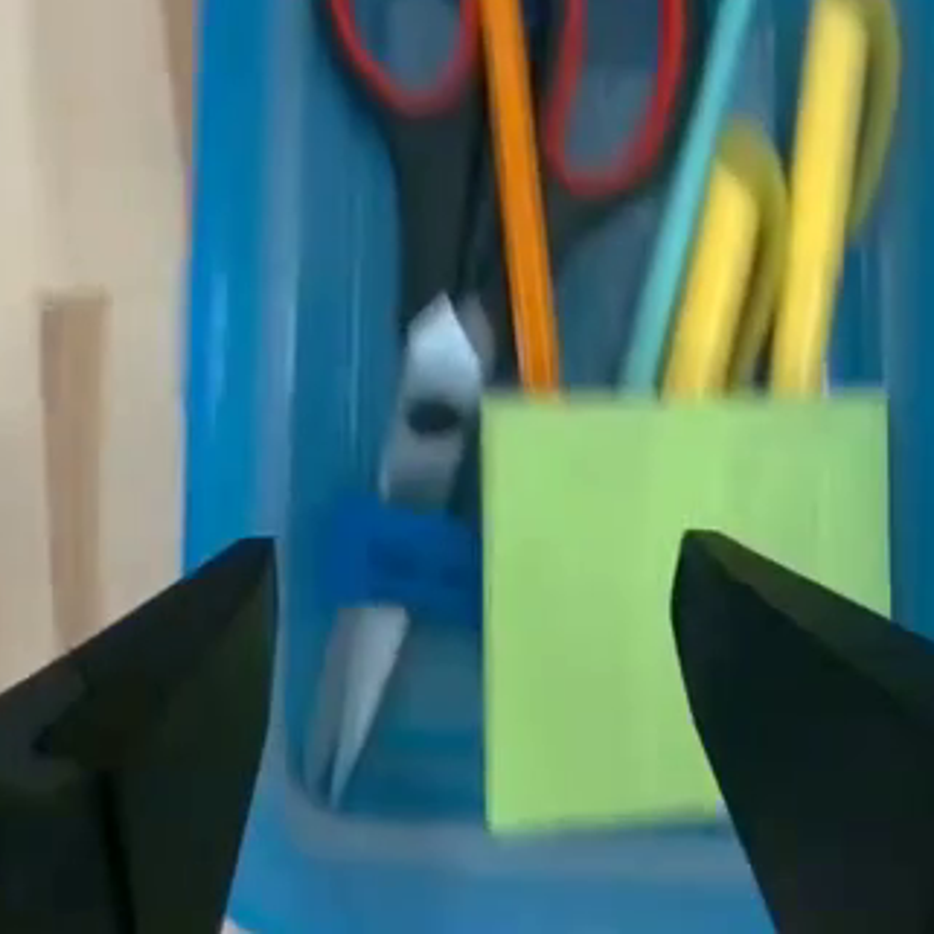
Along the direction of approach, how far does the orange pencil seen at 516,149 lie ahead of the tips? Answer: ~3.7 in
Need to know: does aligning with the small blue eraser seen at 385,554 require a leftward move of the jaws? Write 1 for yes and 0 for no. Answer: 1
If the hand keeps moving straight where it points, how far until the fingertips are level with the small blue eraser seen at 385,554? Answer: ~2.7 in
Let me know the depth of the red-handled scissors seen at 437,62. Answer: ~7.6 in
Is the orange pencil seen at 516,149 found on the right side of the jaws from the camera's view? Write 1 for yes and 0 for no. Answer: 1
